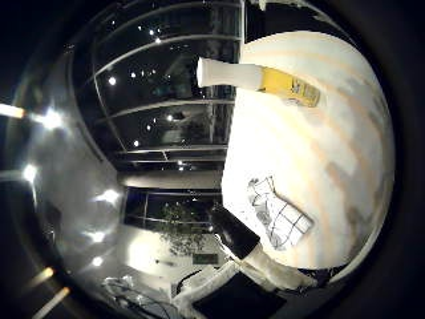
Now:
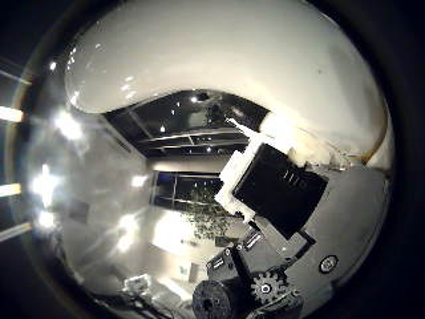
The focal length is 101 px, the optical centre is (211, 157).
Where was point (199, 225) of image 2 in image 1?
[175, 242]
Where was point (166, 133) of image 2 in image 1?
[140, 147]
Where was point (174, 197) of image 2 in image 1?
[145, 215]
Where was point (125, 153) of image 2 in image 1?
[97, 163]
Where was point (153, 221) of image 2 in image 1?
[125, 241]
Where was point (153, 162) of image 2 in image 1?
[124, 177]
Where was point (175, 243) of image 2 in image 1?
[151, 264]
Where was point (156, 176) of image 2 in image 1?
[126, 192]
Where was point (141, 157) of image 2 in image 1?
[112, 170]
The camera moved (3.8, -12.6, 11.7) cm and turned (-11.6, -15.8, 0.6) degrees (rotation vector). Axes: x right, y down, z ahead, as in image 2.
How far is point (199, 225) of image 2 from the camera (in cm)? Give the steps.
In image 1: (175, 242)
Lens distortion: too large to triangulate
Depth by eye ≈ 211.0 cm
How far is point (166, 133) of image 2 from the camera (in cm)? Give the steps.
In image 1: (140, 147)
Lens distortion: too large to triangulate
Depth by eye ≈ 291.3 cm
